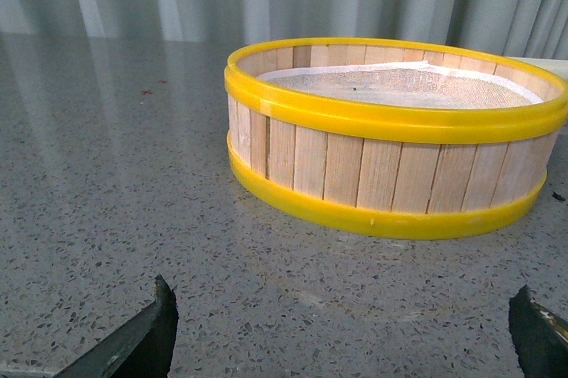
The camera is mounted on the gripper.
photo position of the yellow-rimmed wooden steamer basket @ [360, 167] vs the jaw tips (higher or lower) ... higher
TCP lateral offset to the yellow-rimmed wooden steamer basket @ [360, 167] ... right: 1.9 cm
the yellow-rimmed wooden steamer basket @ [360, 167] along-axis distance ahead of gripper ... 10.6 cm
